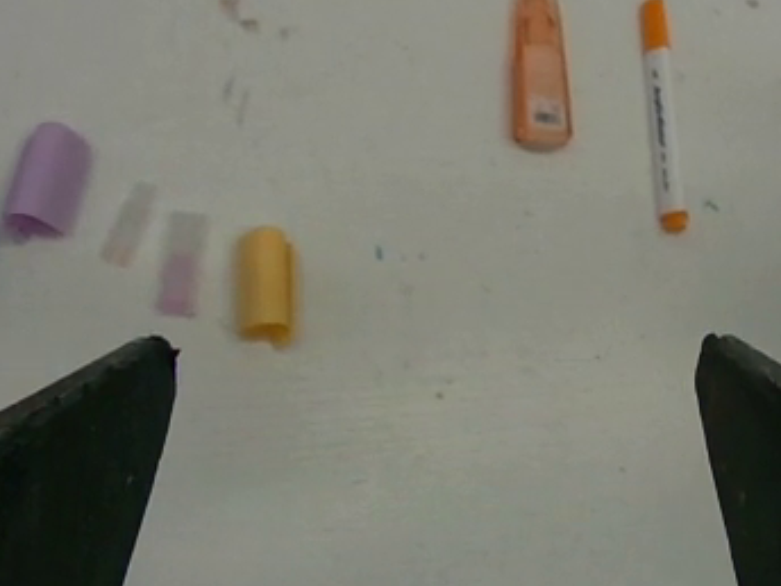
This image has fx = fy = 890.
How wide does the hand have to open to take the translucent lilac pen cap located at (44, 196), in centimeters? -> 2.6 centimeters
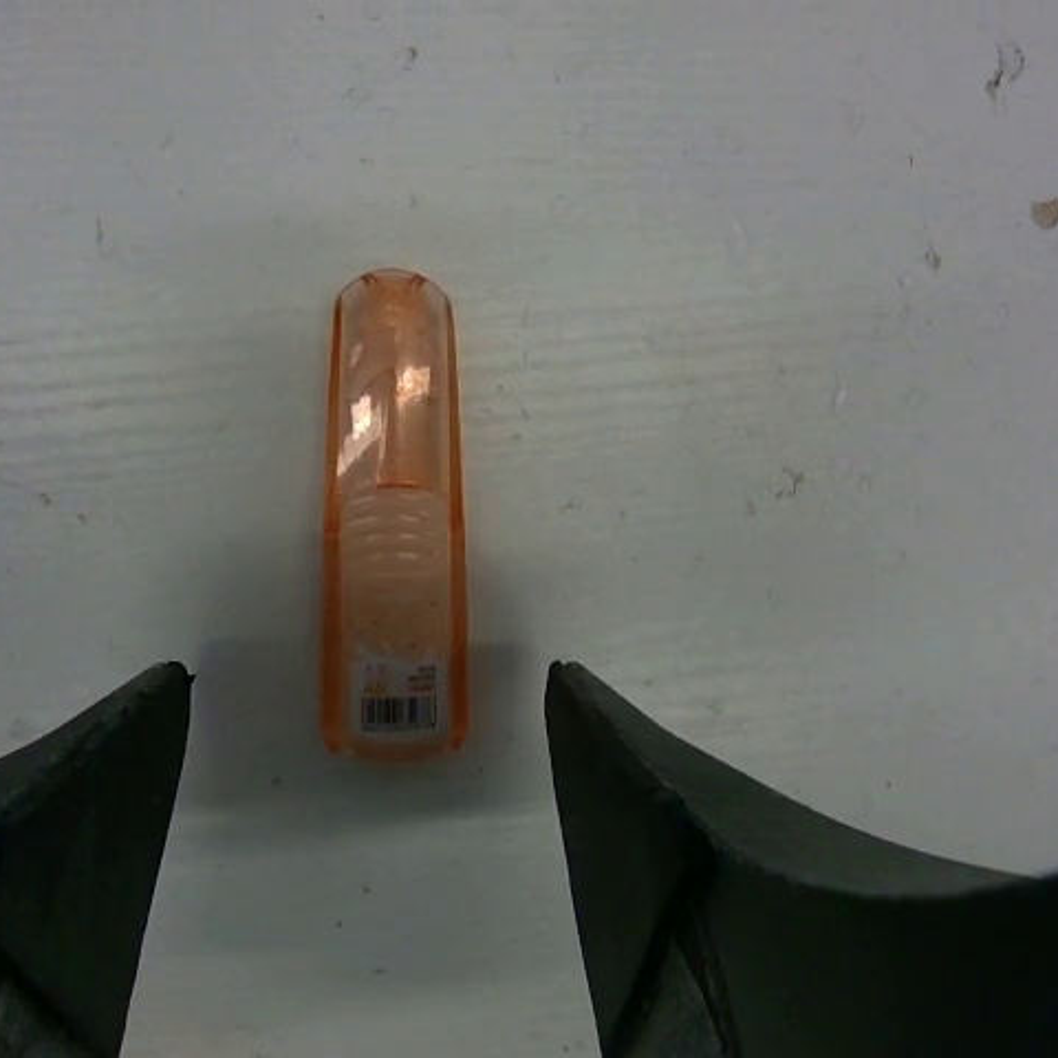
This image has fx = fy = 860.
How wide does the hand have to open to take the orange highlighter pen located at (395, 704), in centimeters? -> 2.4 centimeters
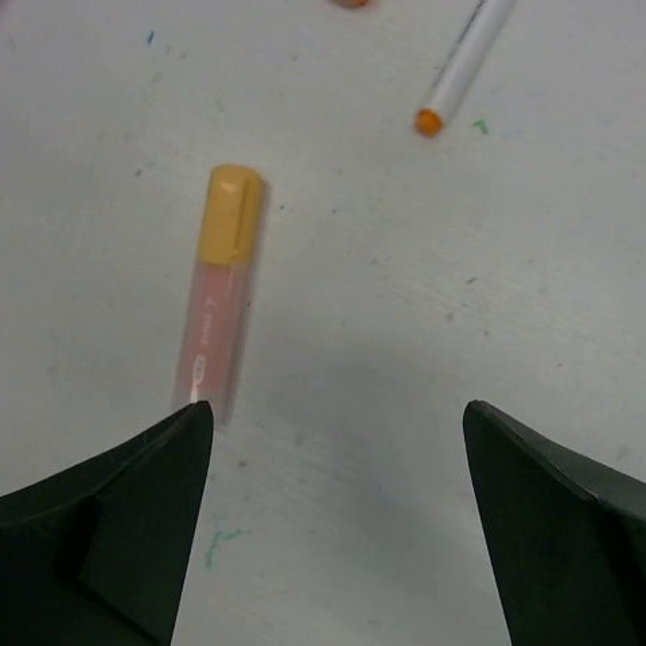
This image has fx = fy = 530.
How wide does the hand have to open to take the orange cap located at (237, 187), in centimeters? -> 2.3 centimeters
